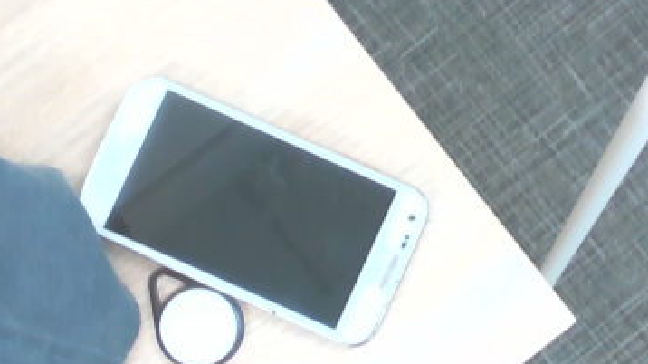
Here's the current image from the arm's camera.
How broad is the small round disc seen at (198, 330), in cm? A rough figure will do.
4 centimeters
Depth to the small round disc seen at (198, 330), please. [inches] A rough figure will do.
19 inches
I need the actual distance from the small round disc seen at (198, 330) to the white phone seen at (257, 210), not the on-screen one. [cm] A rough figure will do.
6 centimeters
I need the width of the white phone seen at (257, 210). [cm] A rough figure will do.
8 centimeters
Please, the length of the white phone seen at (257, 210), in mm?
146 millimeters
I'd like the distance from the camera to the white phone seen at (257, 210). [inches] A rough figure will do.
19 inches
